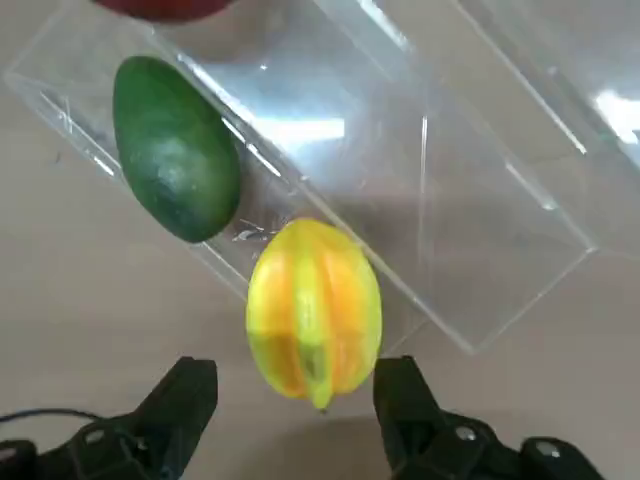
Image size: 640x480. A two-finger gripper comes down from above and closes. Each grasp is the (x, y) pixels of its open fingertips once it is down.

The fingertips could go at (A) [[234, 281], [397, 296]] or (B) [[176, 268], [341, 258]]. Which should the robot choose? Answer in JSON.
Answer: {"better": "A", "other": "finger_hits_object"}

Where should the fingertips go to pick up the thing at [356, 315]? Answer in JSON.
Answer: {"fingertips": [[232, 308], [396, 312]]}

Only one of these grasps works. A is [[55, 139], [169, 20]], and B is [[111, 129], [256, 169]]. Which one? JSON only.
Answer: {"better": "B", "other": "slips"}

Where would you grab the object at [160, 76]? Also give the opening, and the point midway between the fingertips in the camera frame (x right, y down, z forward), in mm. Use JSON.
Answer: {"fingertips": [[115, 160], [257, 139]], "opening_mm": 77, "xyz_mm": [-73, -50, 206]}

